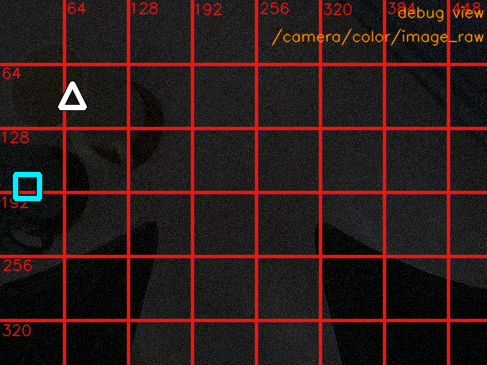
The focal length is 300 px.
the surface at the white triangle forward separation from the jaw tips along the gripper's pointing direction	178 mm.
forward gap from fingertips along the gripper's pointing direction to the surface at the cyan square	101 mm.
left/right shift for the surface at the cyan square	Left: 203 mm.
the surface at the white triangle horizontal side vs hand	Left.
